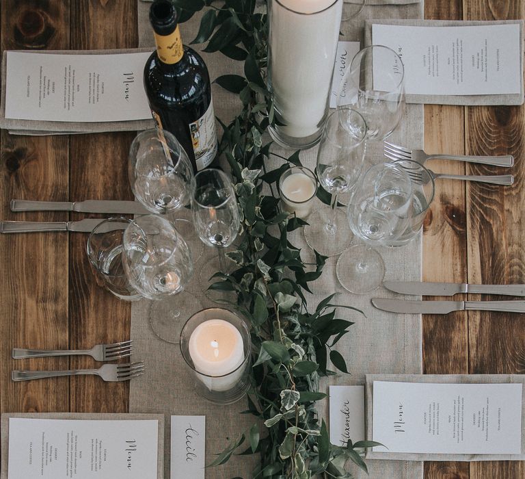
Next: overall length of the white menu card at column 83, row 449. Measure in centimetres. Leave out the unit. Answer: 20
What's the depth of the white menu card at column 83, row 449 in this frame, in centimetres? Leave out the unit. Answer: 111
